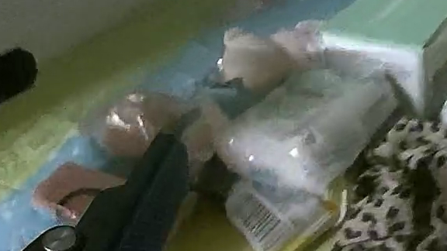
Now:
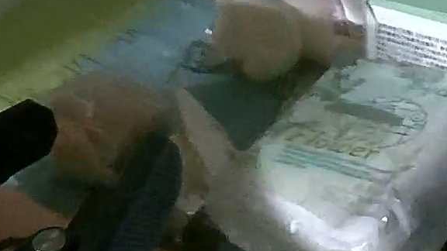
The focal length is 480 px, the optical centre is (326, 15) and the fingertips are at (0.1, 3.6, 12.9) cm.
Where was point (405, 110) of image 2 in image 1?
[329, 90]
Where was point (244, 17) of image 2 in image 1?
[244, 49]
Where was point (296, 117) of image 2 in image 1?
[269, 99]
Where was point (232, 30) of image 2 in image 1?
[235, 59]
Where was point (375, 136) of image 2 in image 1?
[310, 102]
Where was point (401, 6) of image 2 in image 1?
[340, 35]
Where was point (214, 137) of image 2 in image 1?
[220, 117]
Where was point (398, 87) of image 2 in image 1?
[329, 79]
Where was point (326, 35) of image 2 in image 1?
[301, 61]
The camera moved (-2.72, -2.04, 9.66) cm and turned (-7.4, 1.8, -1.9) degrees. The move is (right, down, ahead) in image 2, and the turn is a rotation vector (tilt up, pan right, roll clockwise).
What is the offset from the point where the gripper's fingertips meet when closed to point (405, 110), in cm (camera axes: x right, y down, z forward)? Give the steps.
Same point in image 1: (329, 90)
Lens distortion: small
Without the rotation = (329, 90) rotated by (7.4, -1.8, 1.9) degrees = (313, 27)
Parallax in x = 313 - 405 = -92 px
Pixels from centre = 313 - 326 = -13 px
Depth = (focal length * move right - pixels from centre * move ahead) / parallax = (480 * (-2.72) - (-13) * 9.66) / (-92) = (-1305.6 - (-125.58)) / (-92) = -1180.02 / (-92) = 12.8 cm
Right of the camera = (x - centre x) * depth / focal length = (405 - 326) * 12.8 / 480 = 2.1 cm
Down from the camera = (y - centre y) * depth / focal length = (110 - 15) * 12.8 / 480 = 2.5 cm
Offset = (right, down, depth) - fingertips = (2.1, 2.5, 12.8) - (0.1, 3.6, 12.9) = (2.0, -1.1, -0.1) cm
Between the fingers? maybe
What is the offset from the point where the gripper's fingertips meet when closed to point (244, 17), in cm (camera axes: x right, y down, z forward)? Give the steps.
Same point in image 1: (244, 49)
Lens distortion: small
Without the rotation = (244, 49) rotated by (7.4, -1.8, 1.9) degrees = (228, -16)
Parallax in y = -16 - 17 = -33 px
Pixels from centre = -16 - 15 = -31 px
Depth = (focal length * move down - pixels from centre * move ahead) / parallax = (480 * (-2.04) - (-31) * 9.66) / (-33) = (-979.2 - (-299.46)) / (-33) = -679.74 / (-33) = 20.6 cm
Right of the camera = (x - centre x) * depth / focal length = (244 - 326) * 20.6 / 480 = -3.5 cm
Down from the camera = (y - centre y) * depth / focal length = (17 - 15) * 20.6 / 480 = 0.1 cm
Offset = (right, down, depth) - fingertips = (-3.5, 0.1, 20.6) - (0.1, 3.6, 12.9) = (-3.6, -3.5, 7.7) cm
Between the fingers? no
